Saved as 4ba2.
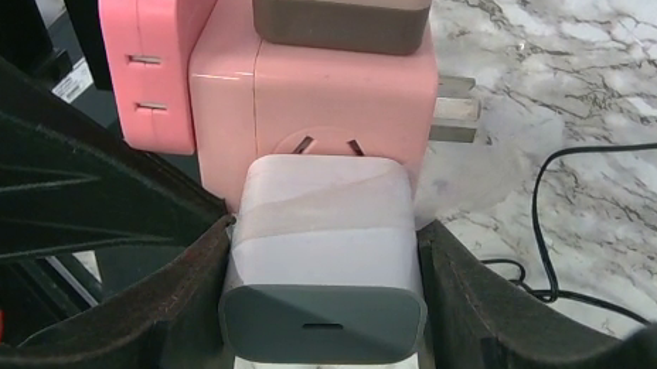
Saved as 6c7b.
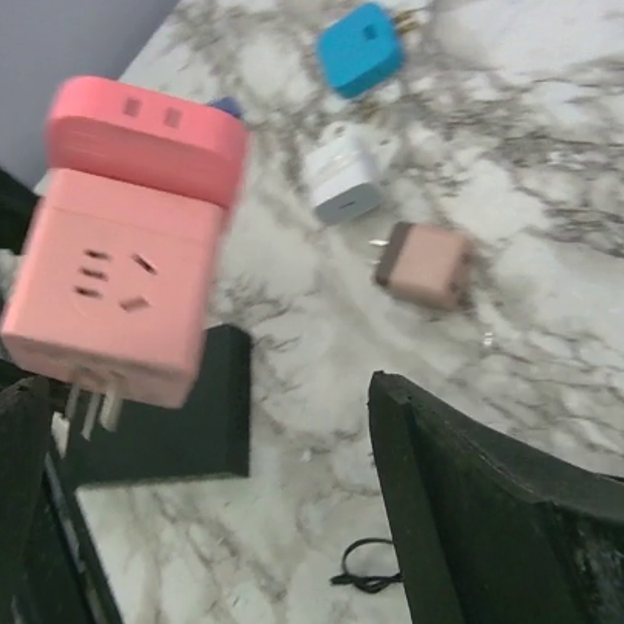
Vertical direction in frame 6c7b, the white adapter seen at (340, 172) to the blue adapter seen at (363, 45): up.
